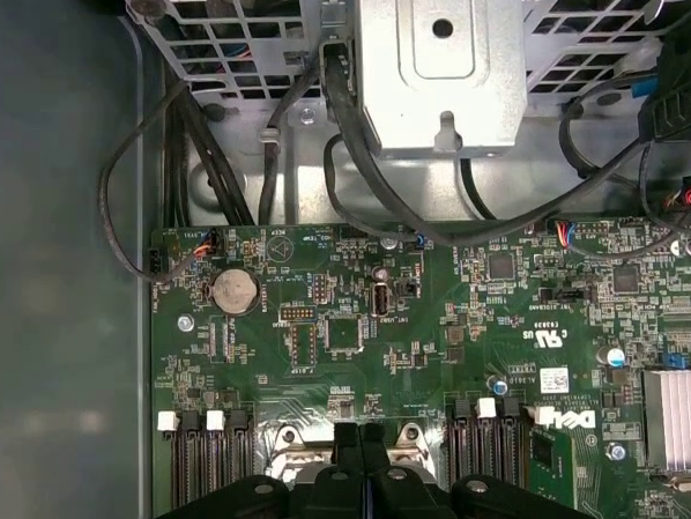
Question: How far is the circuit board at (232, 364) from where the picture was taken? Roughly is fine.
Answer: 207 mm

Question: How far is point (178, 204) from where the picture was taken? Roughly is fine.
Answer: 224 mm

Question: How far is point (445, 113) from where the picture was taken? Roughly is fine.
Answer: 135 mm

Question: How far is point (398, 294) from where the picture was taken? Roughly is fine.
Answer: 208 mm

